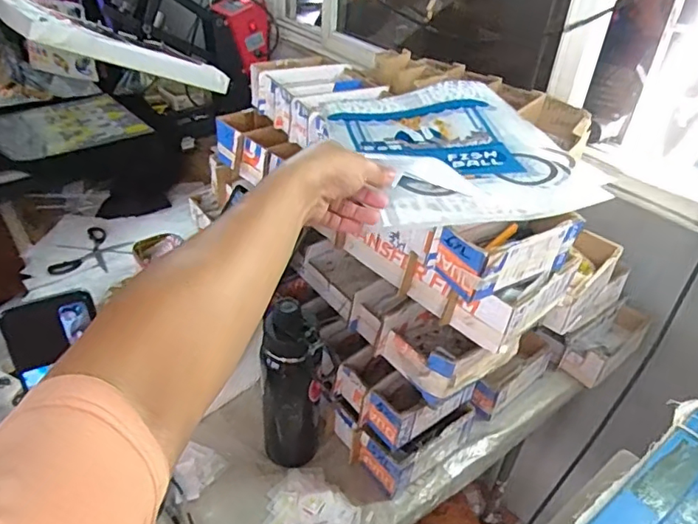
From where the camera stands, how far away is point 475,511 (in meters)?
1.563

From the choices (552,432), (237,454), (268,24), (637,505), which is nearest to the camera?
(637,505)

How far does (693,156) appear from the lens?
135.2cm

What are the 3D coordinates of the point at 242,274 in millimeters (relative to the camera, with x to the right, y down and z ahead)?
(-73, 8, 368)

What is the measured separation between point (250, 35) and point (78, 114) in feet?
1.894

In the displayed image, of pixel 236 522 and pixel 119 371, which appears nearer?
pixel 119 371

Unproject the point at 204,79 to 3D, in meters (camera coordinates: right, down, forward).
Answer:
(-0.412, -0.519, 1.522)

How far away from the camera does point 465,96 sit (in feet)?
2.674

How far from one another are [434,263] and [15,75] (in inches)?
97.38

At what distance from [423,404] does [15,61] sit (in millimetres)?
2486

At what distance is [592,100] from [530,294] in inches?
24.34

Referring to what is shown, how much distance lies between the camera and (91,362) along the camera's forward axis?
28.4 centimetres

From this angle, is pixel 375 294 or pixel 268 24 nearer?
pixel 375 294

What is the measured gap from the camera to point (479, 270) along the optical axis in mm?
555

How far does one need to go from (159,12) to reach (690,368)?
5.104 ft

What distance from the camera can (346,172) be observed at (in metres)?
0.471

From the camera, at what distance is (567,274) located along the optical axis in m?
0.663

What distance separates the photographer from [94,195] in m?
1.435

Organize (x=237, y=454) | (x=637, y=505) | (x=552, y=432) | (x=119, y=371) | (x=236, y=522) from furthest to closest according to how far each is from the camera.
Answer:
(x=552, y=432) > (x=237, y=454) > (x=236, y=522) > (x=637, y=505) > (x=119, y=371)

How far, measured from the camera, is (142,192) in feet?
5.135

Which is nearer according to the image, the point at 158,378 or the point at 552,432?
the point at 158,378

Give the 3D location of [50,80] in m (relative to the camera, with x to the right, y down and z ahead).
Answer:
(-1.286, -0.780, 2.305)

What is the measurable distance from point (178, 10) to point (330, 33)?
49.0cm
